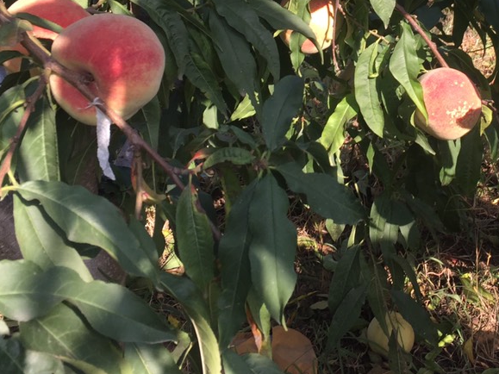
Ignore everything else; how wide is the peach at (109, 65)?
=> approx. 7.6 centimeters
please estimate depth for the peach at (109, 65)
=> approx. 69.9 centimeters
